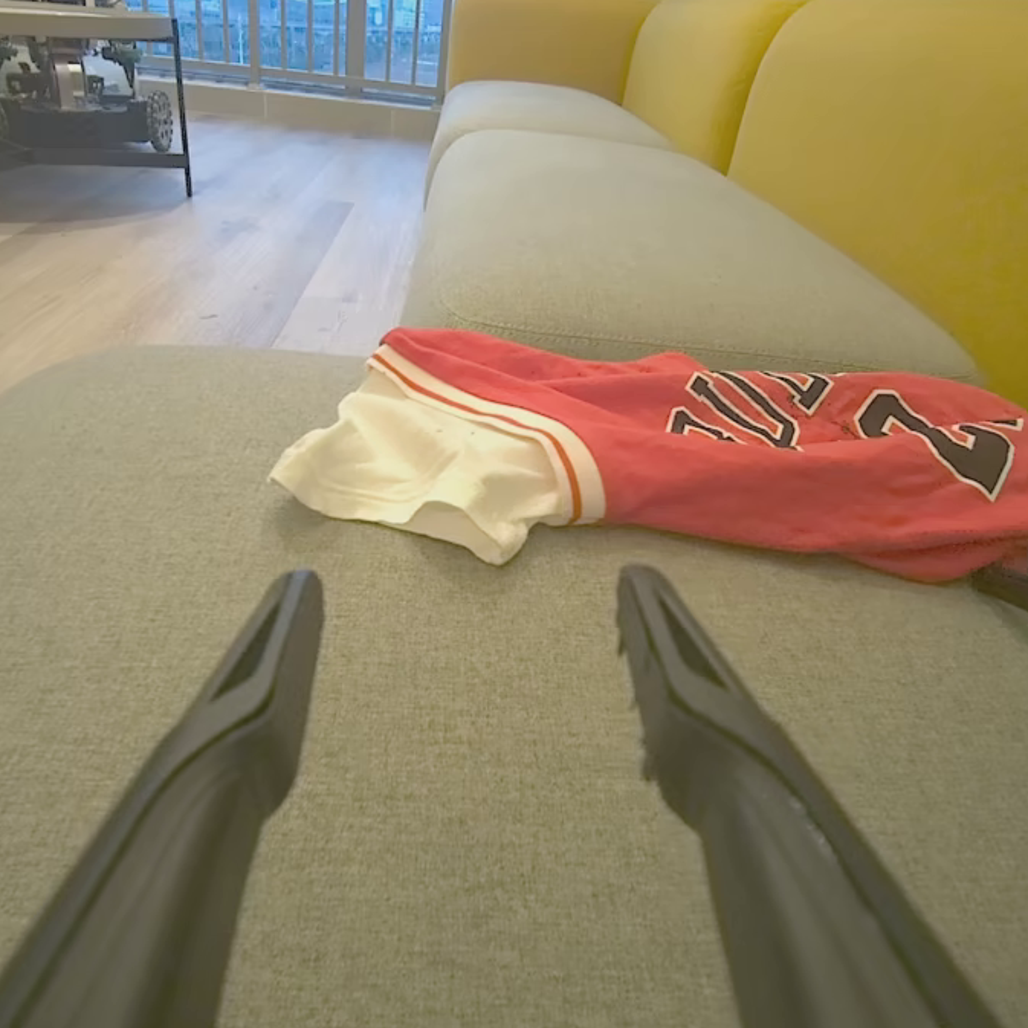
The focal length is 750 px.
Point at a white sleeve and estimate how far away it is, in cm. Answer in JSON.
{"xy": [413, 468], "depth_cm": 32.5}
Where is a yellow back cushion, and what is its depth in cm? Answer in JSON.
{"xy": [704, 37], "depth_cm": 174.3}
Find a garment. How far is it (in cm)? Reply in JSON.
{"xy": [888, 468], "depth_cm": 31.0}
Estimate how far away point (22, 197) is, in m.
2.003
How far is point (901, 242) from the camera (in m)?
0.919
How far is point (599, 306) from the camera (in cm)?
68.1
